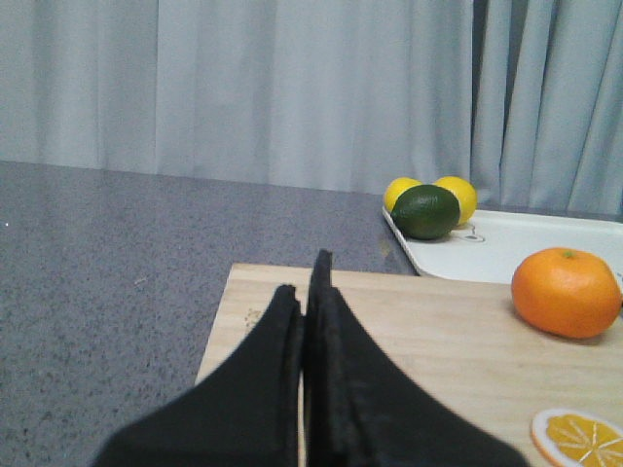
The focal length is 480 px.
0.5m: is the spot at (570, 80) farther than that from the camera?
yes
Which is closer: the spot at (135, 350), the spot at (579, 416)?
the spot at (579, 416)
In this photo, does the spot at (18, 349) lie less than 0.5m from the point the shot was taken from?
yes
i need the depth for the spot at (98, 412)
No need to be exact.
0.26m
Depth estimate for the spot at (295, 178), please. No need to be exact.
0.80m
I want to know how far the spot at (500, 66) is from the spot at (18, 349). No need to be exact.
0.72m
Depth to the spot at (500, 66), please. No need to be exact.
0.74m
